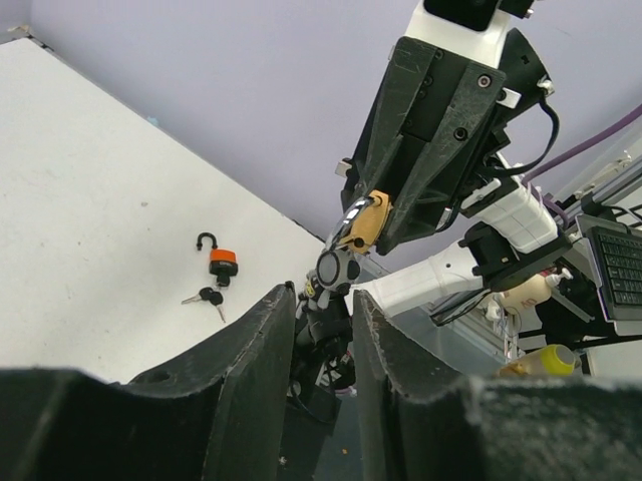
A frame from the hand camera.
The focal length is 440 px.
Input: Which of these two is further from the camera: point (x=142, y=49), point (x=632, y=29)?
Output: Point (x=142, y=49)
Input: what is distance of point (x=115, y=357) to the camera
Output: About 22.9 in
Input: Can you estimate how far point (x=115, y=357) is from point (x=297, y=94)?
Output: About 20.7 in
